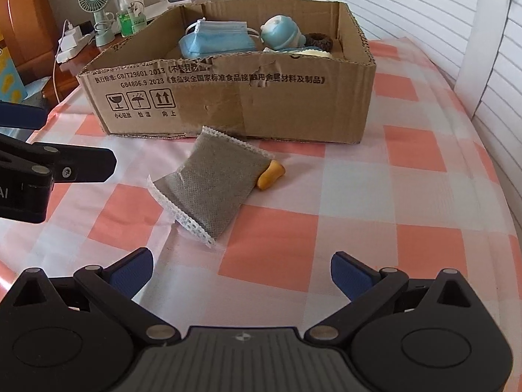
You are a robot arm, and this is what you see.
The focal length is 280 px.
Query: On a slide of this picture viewed from its printed side, which way from the brown hair scrunchie is the blue face mask, right or left?
A. right
B. left
Result: B. left
Query: If this camera image were flipped horizontally twice, which side of the blue face mask would the brown hair scrunchie be on: right or left?
A. left
B. right
Result: B. right
